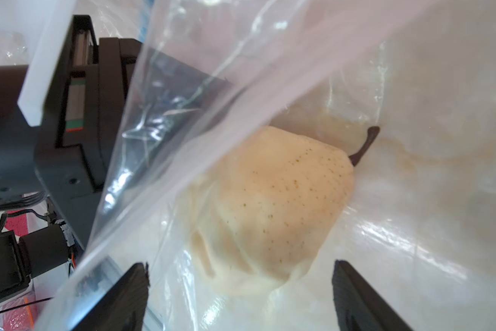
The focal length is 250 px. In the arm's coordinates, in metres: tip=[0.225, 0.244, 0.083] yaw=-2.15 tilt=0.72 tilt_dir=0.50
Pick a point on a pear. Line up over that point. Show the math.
Pear: at (273, 204)
Where the gripper would land: (251, 266)
Error right in the picture ≈ 0.004 m
Error up in the picture ≈ 0.022 m
Picture right, in the arm's axes = (cos(yaw), sin(yaw)) = (cos(-2.15), sin(-2.15)) = (-0.547, -0.837)
Picture up, in the arm's axes = (-sin(yaw), cos(yaw)) = (0.837, -0.547)
Move = error right · picture right + error up · picture up = 0.004 · (-0.547, -0.837) + 0.022 · (0.837, -0.547) = (0.016, -0.015) m
New position = tip + move = (0.225, 0.244) + (0.016, -0.015) = (0.241, 0.229) m
Length of the move = √(0.016² + (-0.015)²) = 0.022 m
Lined up before moving (within 0.02 m)? 0.022 ≥ 0.02, so no
